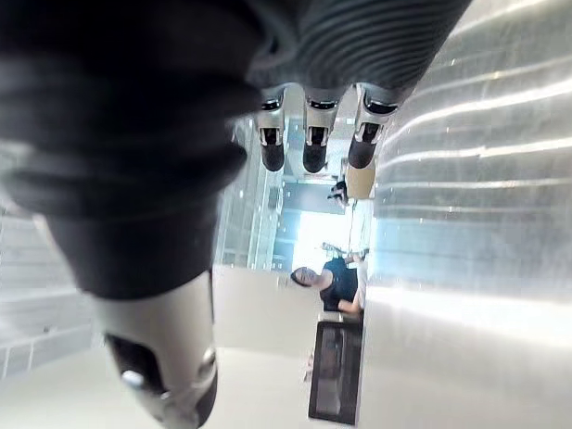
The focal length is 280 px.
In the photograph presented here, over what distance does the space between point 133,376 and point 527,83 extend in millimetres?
320

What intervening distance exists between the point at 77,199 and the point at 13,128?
15 millimetres

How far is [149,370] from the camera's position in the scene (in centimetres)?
6.9

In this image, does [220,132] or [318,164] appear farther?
[318,164]

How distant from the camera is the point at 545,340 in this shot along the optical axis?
20.6 cm

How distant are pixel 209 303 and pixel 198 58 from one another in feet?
0.194

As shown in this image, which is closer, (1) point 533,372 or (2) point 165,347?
(2) point 165,347

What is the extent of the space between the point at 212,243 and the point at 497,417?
30.9 cm

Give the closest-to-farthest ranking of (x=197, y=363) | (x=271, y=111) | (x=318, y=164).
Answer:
(x=197, y=363)
(x=271, y=111)
(x=318, y=164)

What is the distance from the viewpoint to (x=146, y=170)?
51 millimetres

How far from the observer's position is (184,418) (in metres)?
0.081

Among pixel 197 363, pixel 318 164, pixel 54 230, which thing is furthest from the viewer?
pixel 318 164

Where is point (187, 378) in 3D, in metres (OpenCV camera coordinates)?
(-0.027, 0.045, 0.075)

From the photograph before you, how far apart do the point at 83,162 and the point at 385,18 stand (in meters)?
0.072

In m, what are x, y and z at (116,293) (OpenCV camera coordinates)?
(-0.038, 0.018, 0.061)

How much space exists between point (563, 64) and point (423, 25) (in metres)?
0.223

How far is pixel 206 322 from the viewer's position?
0.076m

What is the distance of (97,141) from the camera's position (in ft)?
0.153

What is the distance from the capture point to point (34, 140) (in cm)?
4.7

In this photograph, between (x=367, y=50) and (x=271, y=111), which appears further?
(x=271, y=111)

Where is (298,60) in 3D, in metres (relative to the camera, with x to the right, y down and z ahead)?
(0.004, -0.044, 0.082)

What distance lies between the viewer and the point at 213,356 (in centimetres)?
8.3

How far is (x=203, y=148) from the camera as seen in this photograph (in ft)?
0.184
